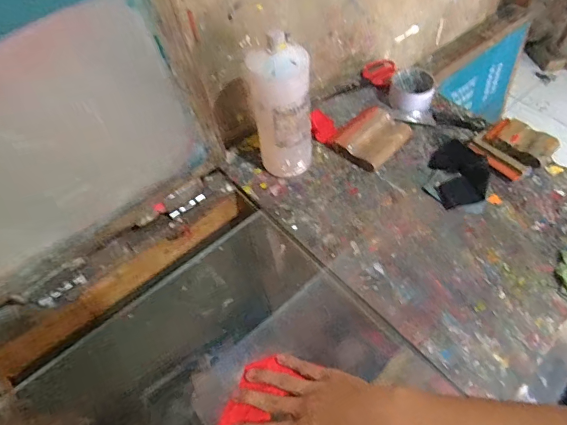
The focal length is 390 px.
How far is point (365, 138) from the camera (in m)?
0.684
